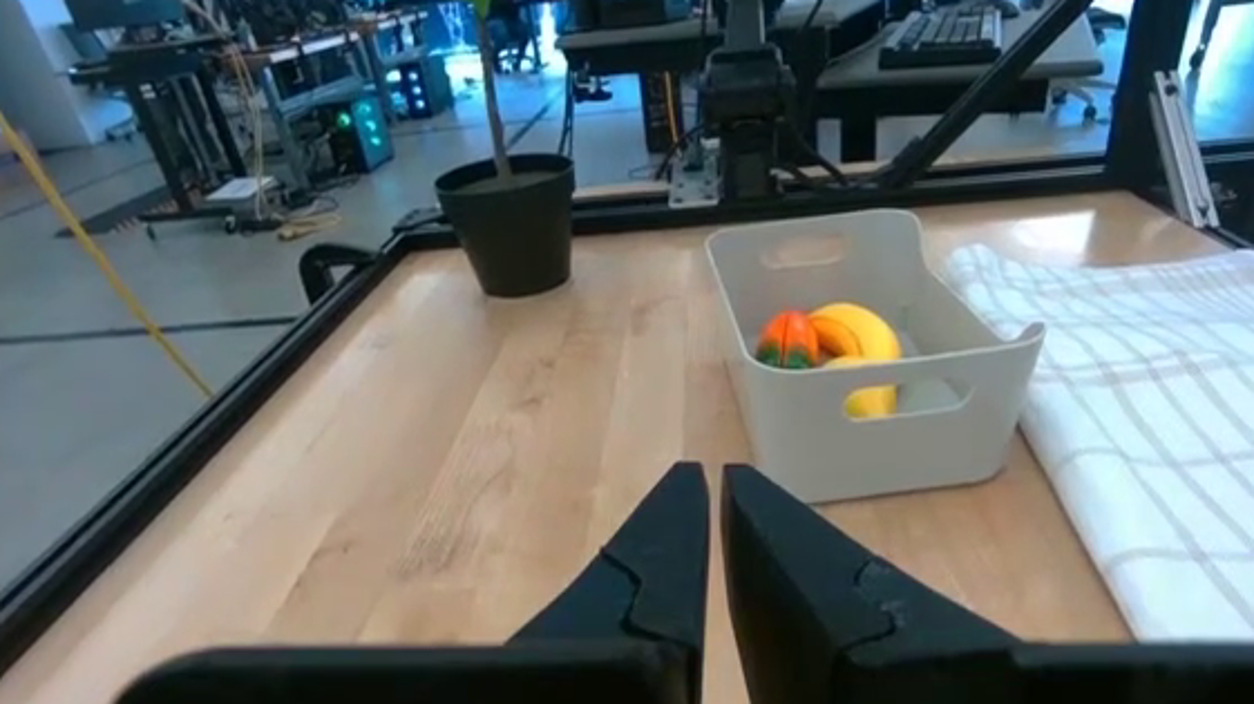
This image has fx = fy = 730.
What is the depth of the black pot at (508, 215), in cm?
59.9
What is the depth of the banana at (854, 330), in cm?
47.5
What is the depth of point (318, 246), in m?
0.695
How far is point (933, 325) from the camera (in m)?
0.452
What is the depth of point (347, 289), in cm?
65.3
